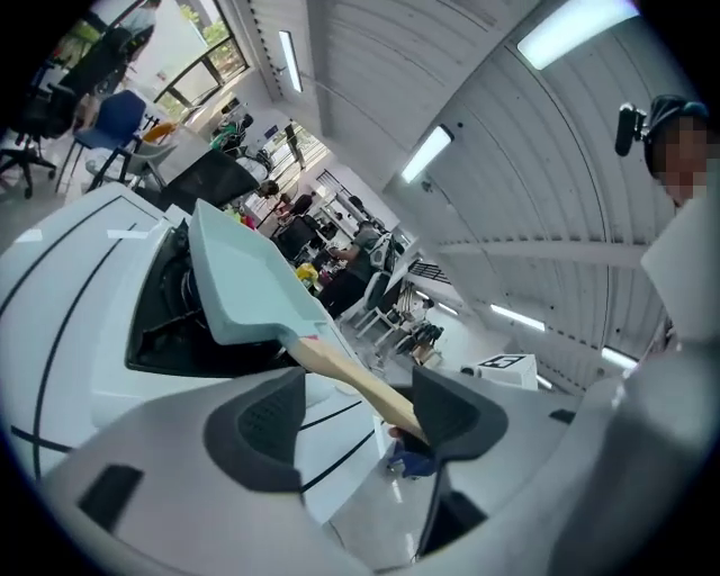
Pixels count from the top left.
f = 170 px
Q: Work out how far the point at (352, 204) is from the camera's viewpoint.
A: 3.05 meters
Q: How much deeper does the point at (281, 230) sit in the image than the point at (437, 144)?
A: 1.33 meters
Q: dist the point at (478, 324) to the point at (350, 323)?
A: 3.76 meters
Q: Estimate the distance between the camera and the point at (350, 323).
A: 3.86 meters
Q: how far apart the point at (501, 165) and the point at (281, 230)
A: 3.18 meters
